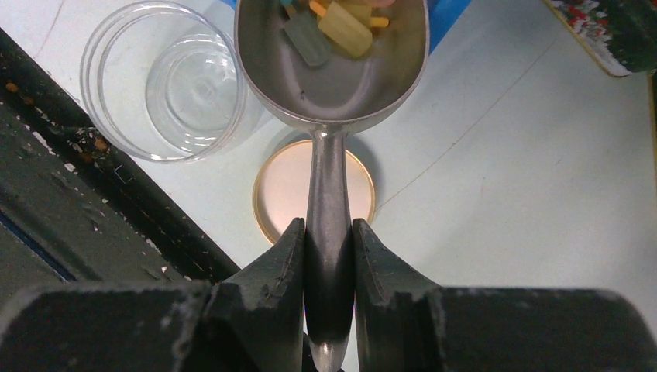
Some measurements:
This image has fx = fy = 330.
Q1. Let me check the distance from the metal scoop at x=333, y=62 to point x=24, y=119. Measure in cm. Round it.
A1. 22 centimeters.

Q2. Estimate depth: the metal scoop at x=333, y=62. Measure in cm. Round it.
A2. 17 centimeters.

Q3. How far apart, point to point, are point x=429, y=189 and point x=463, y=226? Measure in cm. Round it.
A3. 4 centimeters.

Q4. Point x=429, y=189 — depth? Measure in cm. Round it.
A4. 25 centimeters.

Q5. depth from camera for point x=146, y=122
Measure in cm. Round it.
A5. 23 centimeters.

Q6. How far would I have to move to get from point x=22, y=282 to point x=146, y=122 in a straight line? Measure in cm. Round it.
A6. 14 centimeters.

